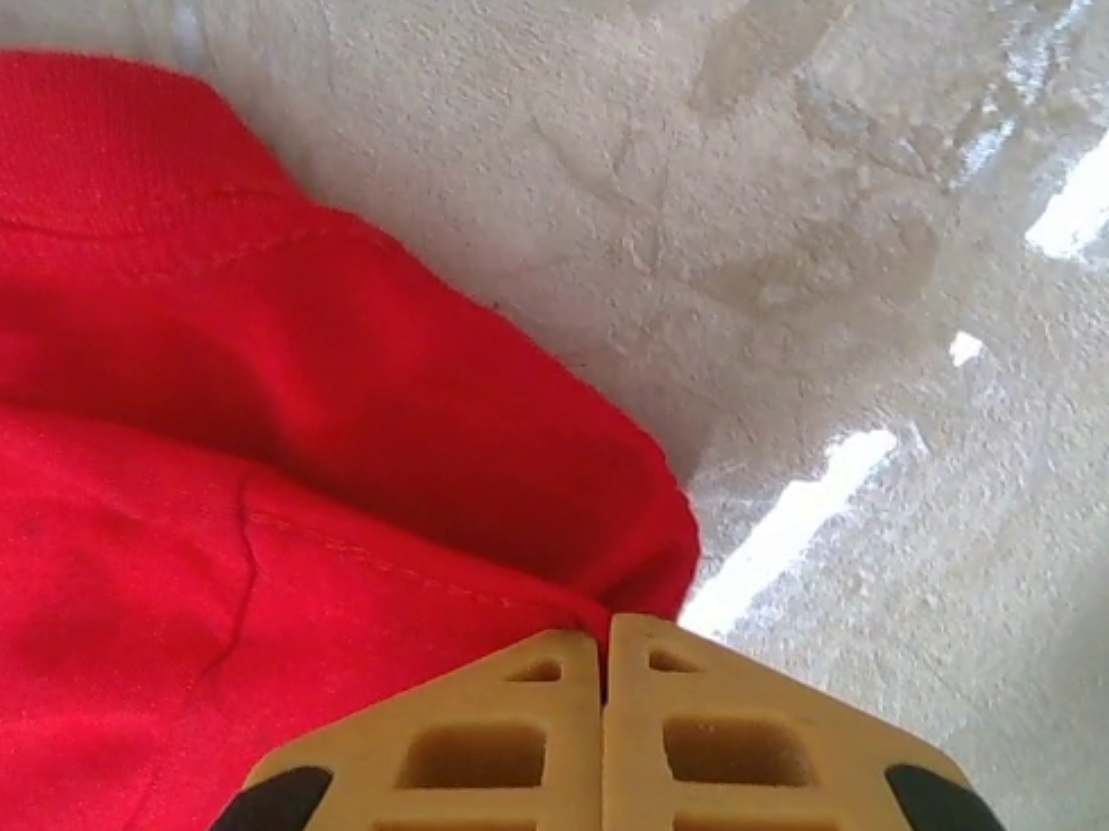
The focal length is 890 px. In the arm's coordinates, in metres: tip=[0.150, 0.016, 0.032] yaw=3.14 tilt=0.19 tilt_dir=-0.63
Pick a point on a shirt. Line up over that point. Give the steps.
Shirt: at (159, 487)
Going straight down, the gripper lands at: (629, 586)
Error right in the picture ~ -0.057 m
Error up in the picture ~ 0.011 m
Picture right, in the arm's axes = (cos(yaw), sin(yaw)) = (cos(3.14), sin(3.14)) = (-1.000, 0.002)
Picture up, in the arm's axes = (-sin(yaw), cos(yaw)) = (-0.002, -1.000)
Move = error right * picture right + error up * picture up = -0.057 * (-1.000, 0.002) + 0.011 * (-0.002, -1.000) = (0.057, -0.011) m
New position = tip + move = (0.150, 0.016) + (0.057, -0.011) = (0.207, 0.005) m
Distance to move = sqrt(0.057**2 + (-0.011)**2) = 0.058 m
Lined up before the move (within 0.02 m)? 0.058 >= 0.02, so no
